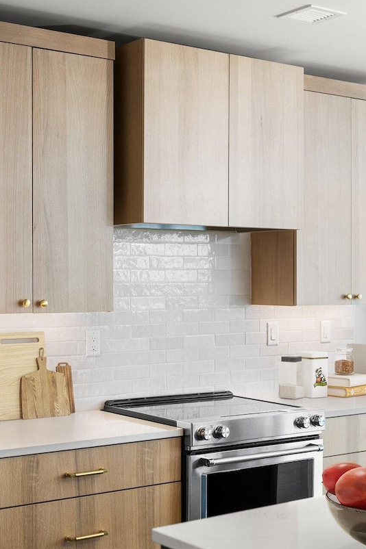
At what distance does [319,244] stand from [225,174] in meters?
0.74

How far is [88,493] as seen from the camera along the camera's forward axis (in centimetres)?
286

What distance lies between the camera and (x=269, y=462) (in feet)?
10.9

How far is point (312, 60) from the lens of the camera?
12.8ft

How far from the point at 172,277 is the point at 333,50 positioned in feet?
4.43

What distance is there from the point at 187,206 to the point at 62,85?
29.2 inches

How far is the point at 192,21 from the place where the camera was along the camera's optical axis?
128 inches

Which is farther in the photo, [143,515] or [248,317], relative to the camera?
[248,317]

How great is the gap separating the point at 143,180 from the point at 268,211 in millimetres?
721

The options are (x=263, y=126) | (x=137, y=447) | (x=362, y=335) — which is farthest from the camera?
(x=362, y=335)

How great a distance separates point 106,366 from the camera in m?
3.66

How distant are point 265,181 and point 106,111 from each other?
853 mm

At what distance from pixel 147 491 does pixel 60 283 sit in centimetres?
91

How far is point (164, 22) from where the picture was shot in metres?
3.26

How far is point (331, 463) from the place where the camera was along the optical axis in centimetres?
361

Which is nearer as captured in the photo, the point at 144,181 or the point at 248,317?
the point at 144,181

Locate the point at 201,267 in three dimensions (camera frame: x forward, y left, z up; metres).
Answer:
(4.00, -0.09, 0.04)

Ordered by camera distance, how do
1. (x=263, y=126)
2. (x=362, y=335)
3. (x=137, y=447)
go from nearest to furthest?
(x=137, y=447) < (x=263, y=126) < (x=362, y=335)

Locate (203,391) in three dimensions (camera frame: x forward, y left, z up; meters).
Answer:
(3.98, -0.10, -0.61)

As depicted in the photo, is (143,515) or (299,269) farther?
(299,269)

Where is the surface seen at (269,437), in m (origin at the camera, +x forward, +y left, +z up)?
(3.33, -0.37, -0.71)

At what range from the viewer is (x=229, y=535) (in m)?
1.72

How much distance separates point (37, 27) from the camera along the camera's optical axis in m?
3.25
